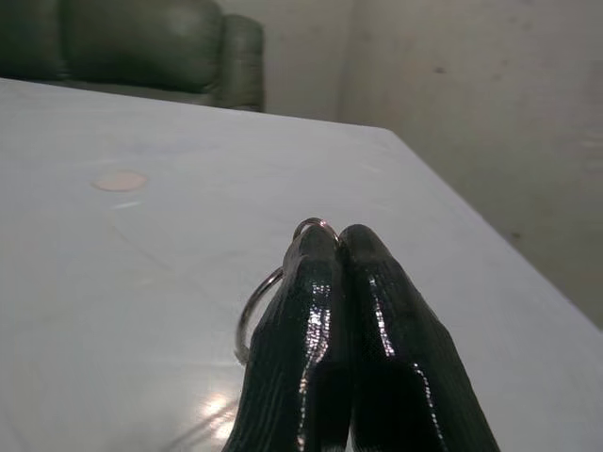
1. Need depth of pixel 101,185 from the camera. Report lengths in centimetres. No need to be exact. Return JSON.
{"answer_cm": 37}
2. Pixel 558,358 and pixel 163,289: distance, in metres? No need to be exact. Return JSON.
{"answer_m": 0.25}
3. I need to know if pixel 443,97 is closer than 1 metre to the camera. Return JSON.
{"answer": true}
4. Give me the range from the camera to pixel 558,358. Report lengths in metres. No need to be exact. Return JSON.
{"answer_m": 0.24}
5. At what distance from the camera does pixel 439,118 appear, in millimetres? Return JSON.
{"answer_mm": 807}
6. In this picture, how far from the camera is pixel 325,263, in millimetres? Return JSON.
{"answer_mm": 75}
